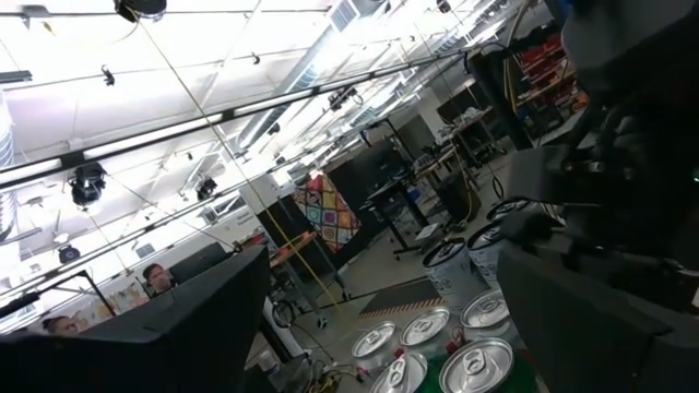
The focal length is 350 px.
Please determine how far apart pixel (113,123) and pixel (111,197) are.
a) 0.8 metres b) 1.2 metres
b
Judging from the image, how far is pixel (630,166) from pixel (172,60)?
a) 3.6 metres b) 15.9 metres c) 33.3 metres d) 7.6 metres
a
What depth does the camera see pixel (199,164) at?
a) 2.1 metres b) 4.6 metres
b
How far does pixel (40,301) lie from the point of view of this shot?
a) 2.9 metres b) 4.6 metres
a
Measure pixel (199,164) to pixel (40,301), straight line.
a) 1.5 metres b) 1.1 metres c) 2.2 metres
c
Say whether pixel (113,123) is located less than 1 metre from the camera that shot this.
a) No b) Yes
a
